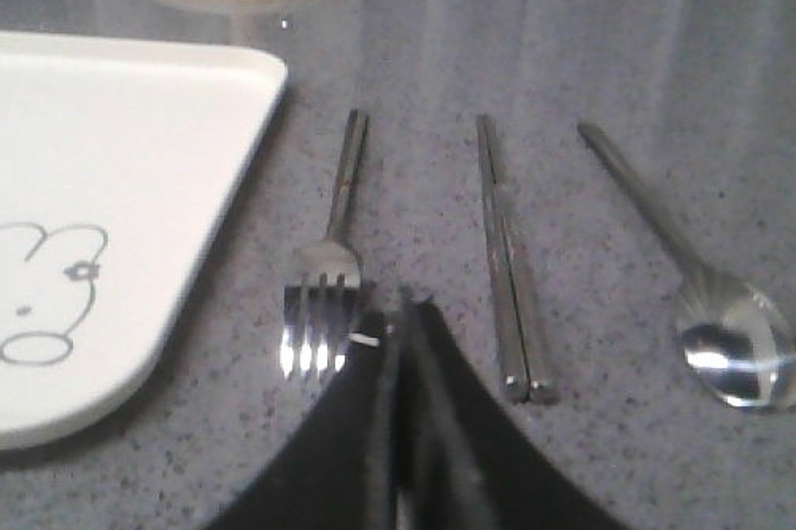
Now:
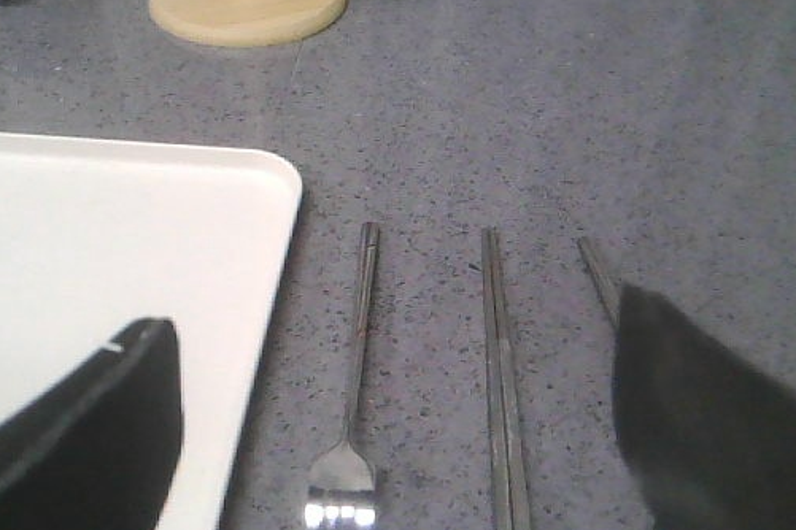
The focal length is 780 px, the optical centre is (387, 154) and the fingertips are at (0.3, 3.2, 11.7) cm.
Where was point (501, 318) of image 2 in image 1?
[498, 170]
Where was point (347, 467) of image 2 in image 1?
[329, 256]
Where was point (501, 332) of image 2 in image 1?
[499, 180]
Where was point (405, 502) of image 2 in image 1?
[396, 304]
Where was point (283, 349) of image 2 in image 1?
[263, 195]
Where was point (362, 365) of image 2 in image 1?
[349, 202]
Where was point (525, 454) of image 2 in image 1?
[528, 270]
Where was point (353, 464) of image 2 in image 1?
[336, 254]
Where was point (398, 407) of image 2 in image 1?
[387, 236]
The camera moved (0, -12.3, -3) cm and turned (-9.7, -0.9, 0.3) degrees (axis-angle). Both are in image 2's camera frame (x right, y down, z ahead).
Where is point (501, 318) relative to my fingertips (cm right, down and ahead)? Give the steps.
Same point in image 1: (498, 170)
Lens distortion: small
Without the rotation = (498, 170) rotated by (9.7, 0.9, -0.3) degrees = (512, 36)
Shift in y = 36 - 318 = -282 px
Pixels from centre = 36 - 154 = -118 px
Depth = (focal length · move down - pixels from centre · move ahead) / shift = (780 · (-12.3) - (-118) · (-3)) / (-282) = (-9594 - 354) / (-282) = -9948 / (-282) = 35.3 cm
Right of the camera = (x - centre x) · depth / focal length = (501 - 387) · 35.3 / 780 = 5.2 cm
Down from the camera = (y - centre y) · depth / focal length = (318 - 154) · 35.3 / 780 = 7.4 cm
Offset = (right, down, depth) - fingertips = (5.2, 7.4, 35.3) - (0.3, 3.2, 11.7) = (4.9, 4.2, 23.6) cm
Between the fingers? no
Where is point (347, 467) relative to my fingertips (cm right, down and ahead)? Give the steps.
Same point in image 1: (329, 256)
Lens distortion: small
Without the rotation = (329, 256) rotated by (9.7, 0.9, -0.3) degrees = (342, 124)
Shift in y = 124 - 467 = -343 px
Pixels from centre = 124 - 154 = -30 px
Depth = (focal length · move down - pixels from centre · move ahead) / shift = (780 · (-12.3) - (-30) · (-3)) / (-343) = (-9594 - 90) / (-343) = -9684 / (-343) = 28.2 cm
Right of the camera = (x - centre x) · depth / focal length = (347 - 387) · 28.2 / 780 = -1.4 cm
Down from the camera = (y - centre y) · depth / focal length = (467 - 154) · 28.2 / 780 = 11.3 cm
Offset = (right, down, depth) - fingertips = (-1.4, 11.3, 28.2) - (0.3, 3.2, 11.7) = (-1.7, 8.1, 16.5) cm
Between the fingers? no
